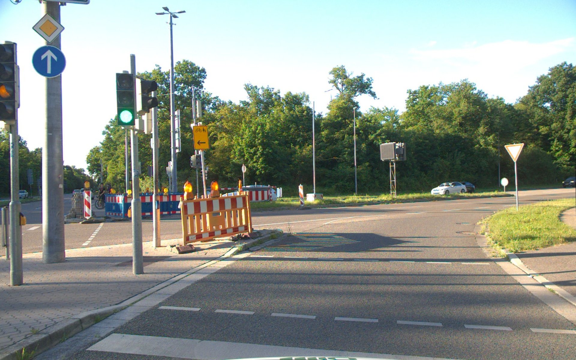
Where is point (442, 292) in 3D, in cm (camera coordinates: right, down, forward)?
(211, 155, 684)

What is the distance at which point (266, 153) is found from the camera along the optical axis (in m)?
54.9

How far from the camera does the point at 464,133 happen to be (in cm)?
7759

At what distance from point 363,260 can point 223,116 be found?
176 feet

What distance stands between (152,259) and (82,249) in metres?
2.94

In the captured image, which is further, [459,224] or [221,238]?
[459,224]

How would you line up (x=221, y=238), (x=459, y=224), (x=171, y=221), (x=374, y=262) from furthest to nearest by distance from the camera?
(x=171, y=221) > (x=459, y=224) > (x=221, y=238) > (x=374, y=262)

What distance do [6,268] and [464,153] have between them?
227 feet

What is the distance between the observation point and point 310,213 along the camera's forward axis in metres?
22.8

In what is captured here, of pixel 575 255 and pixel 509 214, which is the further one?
pixel 509 214

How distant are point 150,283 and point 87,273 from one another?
63.0 inches

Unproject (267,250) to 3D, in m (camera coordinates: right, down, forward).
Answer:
(-0.55, 1.53, 10.52)

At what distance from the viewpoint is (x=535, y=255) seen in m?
9.47

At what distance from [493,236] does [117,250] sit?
9073 mm

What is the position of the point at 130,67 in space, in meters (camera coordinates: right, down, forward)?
(-2.66, -1.72, 7.97)

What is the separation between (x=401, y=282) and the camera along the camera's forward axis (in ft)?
24.6

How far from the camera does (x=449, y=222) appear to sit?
17493 mm

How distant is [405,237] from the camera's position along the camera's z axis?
13.0 meters

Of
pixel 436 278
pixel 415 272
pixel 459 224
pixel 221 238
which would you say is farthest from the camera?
pixel 459 224

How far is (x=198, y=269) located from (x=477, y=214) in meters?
16.3

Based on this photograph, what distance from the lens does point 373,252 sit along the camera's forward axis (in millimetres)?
10275

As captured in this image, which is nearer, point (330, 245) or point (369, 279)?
point (369, 279)

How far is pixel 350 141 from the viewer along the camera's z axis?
63130 millimetres
